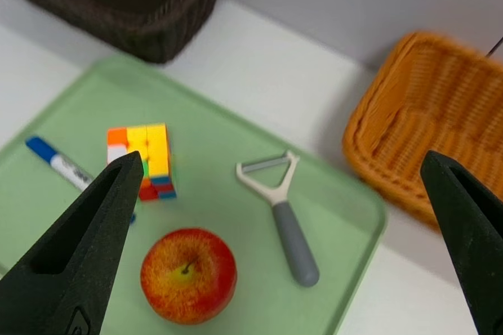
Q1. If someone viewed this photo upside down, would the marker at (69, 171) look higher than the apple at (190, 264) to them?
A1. No.

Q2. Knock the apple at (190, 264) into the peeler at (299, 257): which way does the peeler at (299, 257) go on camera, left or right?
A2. Right.

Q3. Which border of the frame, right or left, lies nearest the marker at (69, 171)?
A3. Left.

